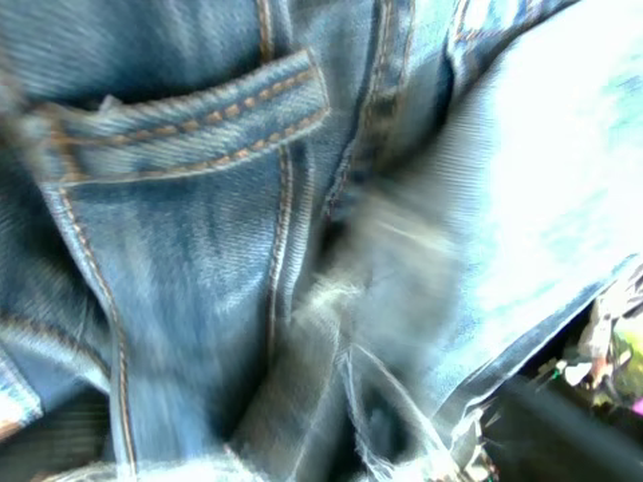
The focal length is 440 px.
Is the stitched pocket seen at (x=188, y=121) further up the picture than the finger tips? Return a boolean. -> True.
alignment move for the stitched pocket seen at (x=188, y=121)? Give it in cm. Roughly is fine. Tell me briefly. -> That's 3 centimetres to the left and 5 centimetres up.
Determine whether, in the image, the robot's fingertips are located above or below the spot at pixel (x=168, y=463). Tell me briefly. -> In the image, the robot's fingertips are above the spot at pixel (x=168, y=463).
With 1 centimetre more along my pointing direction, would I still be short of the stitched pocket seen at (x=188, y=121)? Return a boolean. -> true
